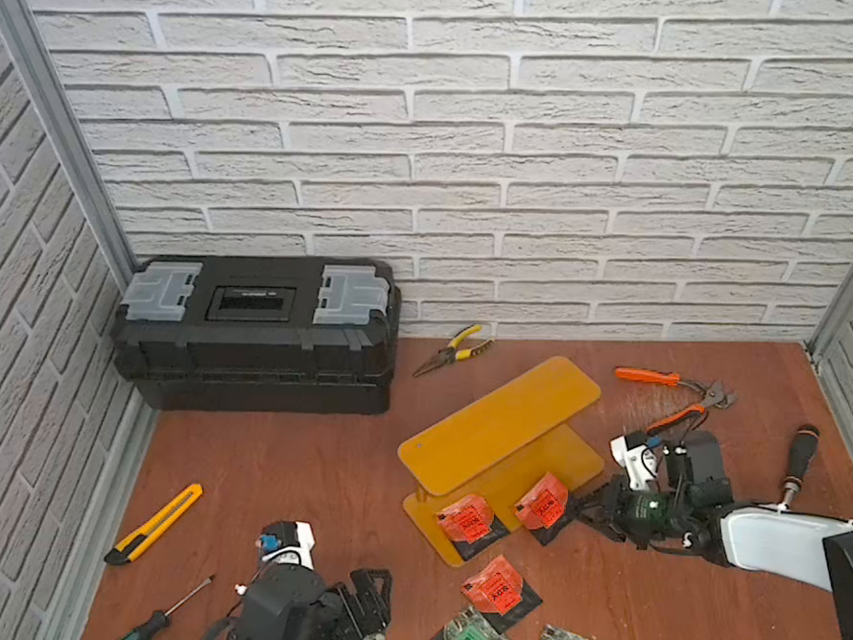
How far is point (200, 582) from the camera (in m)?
0.948
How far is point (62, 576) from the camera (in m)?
0.993
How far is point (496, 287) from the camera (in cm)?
119.0
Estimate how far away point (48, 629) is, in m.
0.950
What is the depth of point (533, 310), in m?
1.222
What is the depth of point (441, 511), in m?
1.000
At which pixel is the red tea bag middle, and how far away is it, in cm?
(497, 592), 93.3 cm
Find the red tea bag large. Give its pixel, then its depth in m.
(467, 522), 0.988 m
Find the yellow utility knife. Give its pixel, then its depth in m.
(139, 539), 0.969 m
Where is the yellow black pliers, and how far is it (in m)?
(453, 352), 1.204 m
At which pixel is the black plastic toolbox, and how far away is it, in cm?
(192, 336), 100.0 cm
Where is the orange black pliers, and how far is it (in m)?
(715, 395), 1.148 m
